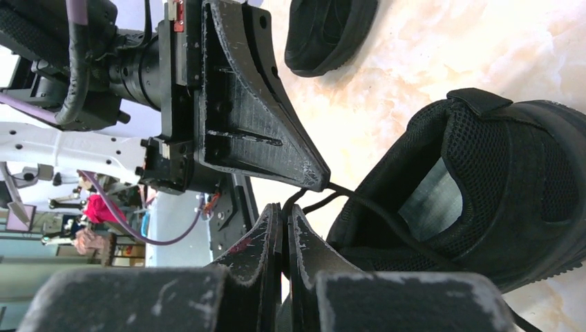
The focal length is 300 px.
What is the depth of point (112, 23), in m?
0.199
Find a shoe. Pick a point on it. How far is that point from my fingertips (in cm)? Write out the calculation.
Where the fingertips would meet: pixel (285, 209), depth: about 14.9 cm
Shoe: pixel (330, 23), depth: about 31.9 cm
Ahead = object depth - fingertip depth = 31.9 - 14.9 = 17.0 cm
Right of the fingertips: about 4.4 cm
Down from the fingertips: about -17.5 cm
Straight-line distance = sqrt(ahead^2 + right^2 + down^2) = sqrt(17.0^2 + 4.4^2 + (-17.5)^2) = 24.8 cm
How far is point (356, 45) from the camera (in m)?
0.336
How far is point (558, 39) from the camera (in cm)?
19.2
